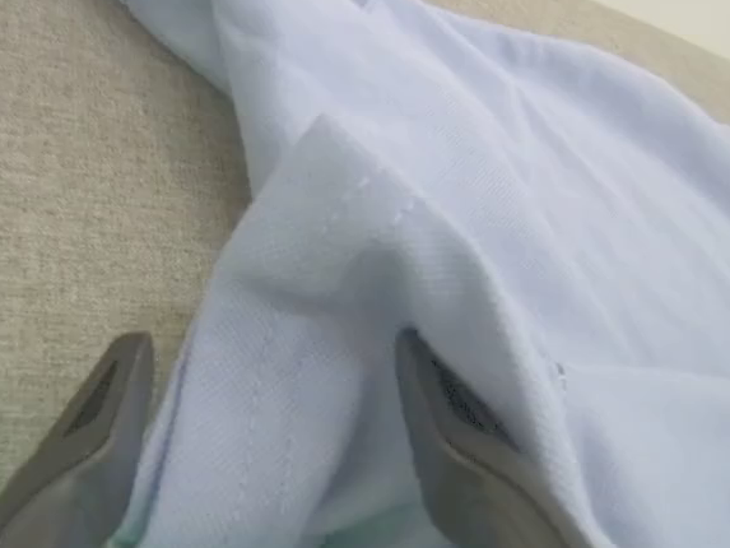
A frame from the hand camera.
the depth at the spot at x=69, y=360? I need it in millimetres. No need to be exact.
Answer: 119 mm.
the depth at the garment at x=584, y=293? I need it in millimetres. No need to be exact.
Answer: 183 mm.
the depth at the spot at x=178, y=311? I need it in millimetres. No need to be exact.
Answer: 137 mm.
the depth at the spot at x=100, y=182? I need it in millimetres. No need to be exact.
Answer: 143 mm.
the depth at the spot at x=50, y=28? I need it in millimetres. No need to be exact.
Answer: 161 mm.
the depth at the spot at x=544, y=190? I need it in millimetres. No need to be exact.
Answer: 232 mm.
